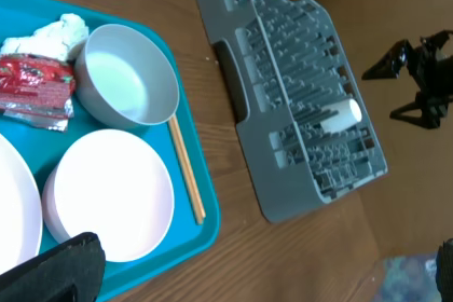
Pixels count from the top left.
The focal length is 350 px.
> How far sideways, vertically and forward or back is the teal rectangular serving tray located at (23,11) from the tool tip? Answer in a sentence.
Move 24.8 cm to the left, 2.4 cm up and 29.0 cm forward.
